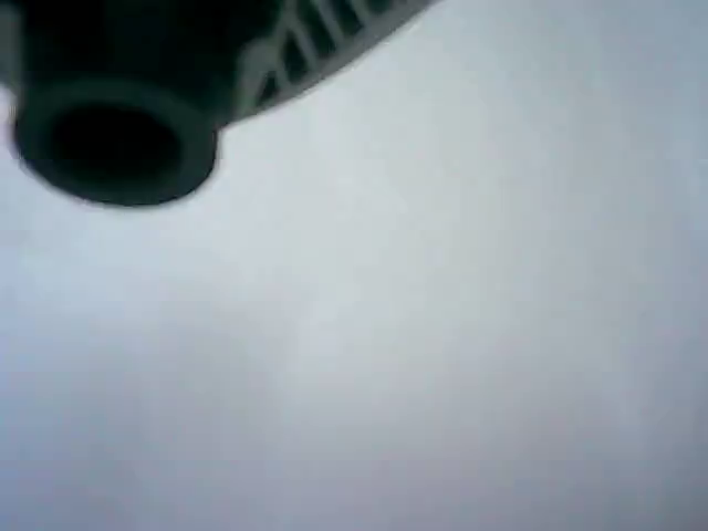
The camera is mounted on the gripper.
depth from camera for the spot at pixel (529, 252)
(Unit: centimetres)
18.1 centimetres.
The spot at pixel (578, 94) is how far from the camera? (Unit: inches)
I'd say 6.3 inches.
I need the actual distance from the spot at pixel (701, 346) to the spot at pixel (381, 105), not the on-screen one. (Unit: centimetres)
Close to 15.3 centimetres.
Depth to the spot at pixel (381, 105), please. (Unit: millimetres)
Maybe 163 millimetres.
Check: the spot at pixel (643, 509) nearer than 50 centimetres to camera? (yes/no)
Yes.
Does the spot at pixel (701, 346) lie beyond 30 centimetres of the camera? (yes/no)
No.
